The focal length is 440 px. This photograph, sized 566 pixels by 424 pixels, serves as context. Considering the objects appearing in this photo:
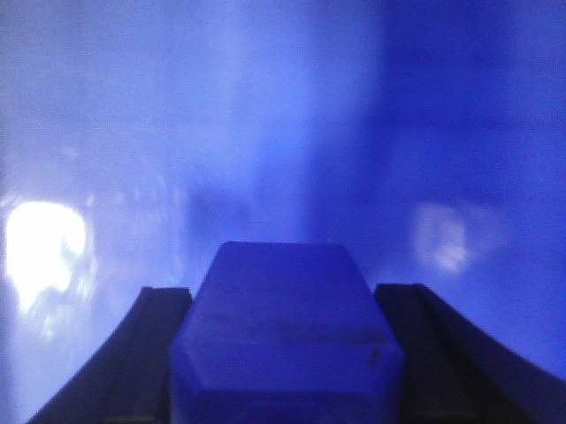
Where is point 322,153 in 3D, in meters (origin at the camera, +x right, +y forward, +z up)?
(0.016, 0.187, 0.019)

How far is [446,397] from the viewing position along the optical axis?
0.075 metres

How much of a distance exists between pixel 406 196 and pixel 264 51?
3.44 inches

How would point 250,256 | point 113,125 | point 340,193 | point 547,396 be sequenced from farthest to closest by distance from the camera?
point 340,193 → point 113,125 → point 250,256 → point 547,396

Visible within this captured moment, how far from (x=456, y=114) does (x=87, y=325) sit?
0.180 meters

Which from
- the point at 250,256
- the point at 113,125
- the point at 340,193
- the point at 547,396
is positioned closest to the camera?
the point at 547,396

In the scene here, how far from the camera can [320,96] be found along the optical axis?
7.21 inches

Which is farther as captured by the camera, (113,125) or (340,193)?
(340,193)

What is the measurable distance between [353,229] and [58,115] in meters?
0.127

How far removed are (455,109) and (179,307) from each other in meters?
0.151

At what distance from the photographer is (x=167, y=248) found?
0.182 m

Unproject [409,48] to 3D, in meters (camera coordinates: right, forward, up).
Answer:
(0.053, 0.188, 0.064)

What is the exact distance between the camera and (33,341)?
0.582 ft

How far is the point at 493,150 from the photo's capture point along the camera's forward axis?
0.198 m

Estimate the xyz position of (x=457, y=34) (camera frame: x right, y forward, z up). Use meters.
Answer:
(0.074, 0.190, 0.070)

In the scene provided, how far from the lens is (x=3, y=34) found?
0.161 metres

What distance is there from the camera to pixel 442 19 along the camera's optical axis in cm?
18.8

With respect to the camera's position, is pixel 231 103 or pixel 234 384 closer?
pixel 234 384

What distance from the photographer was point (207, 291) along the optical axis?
93mm

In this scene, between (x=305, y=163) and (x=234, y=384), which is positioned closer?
(x=234, y=384)

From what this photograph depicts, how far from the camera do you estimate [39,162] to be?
168mm

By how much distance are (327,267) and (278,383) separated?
4.0cm
